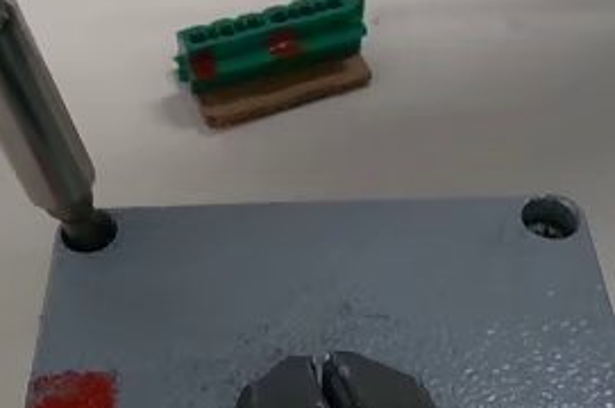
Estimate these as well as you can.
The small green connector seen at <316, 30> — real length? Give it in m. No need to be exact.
I'd say 0.05 m.
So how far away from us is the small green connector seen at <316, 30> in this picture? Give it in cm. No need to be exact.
It's 21 cm away.
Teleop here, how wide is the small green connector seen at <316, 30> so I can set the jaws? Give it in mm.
15 mm or so.
